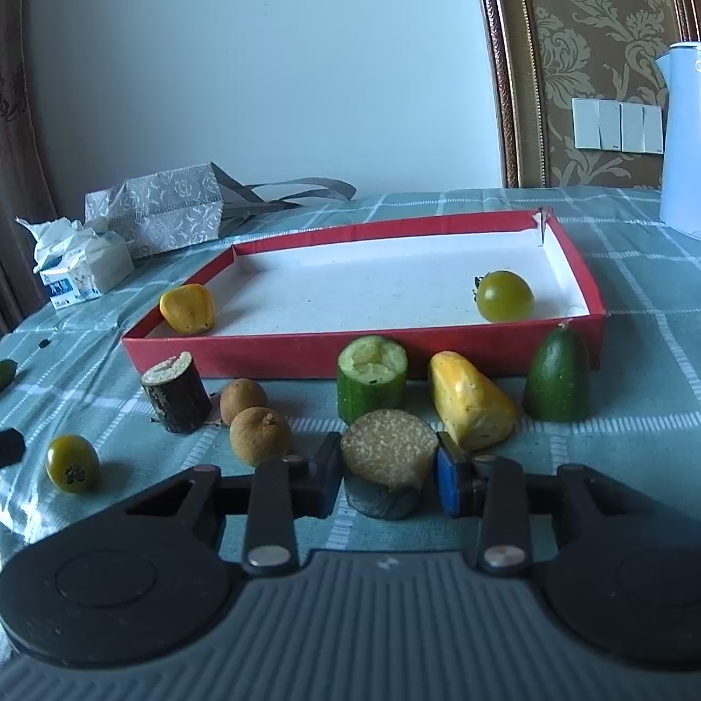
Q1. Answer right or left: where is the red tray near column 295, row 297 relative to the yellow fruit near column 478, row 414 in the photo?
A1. left

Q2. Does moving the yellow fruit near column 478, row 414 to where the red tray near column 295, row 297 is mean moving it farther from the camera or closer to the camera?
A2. farther

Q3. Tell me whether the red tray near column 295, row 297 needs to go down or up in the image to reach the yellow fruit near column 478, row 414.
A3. down

